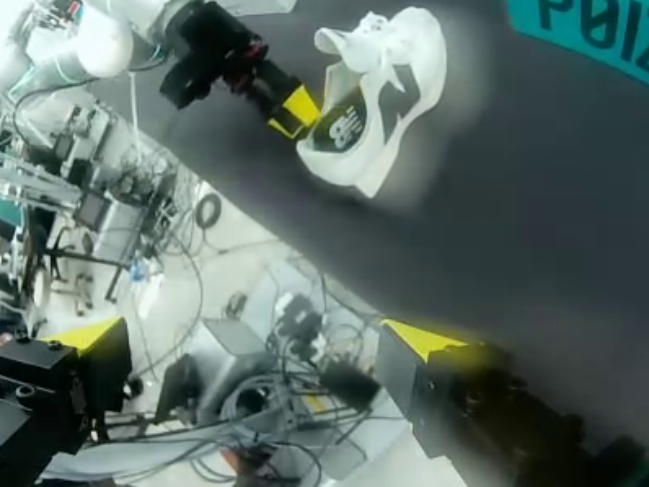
the shoe at x=377, y=100 z-depth:
0.4 meters
the point at x=211, y=236 vs the point at x=465, y=373 farther:
The point at x=211, y=236
nearest pick (the point at x=307, y=448, the point at x=110, y=150):
The point at x=307, y=448
the point at x=7, y=193 depth estimate:
1.5 meters
depth to the point at x=276, y=253:
1.5 meters
viewer distance to the point at x=224, y=440:
1.0 meters
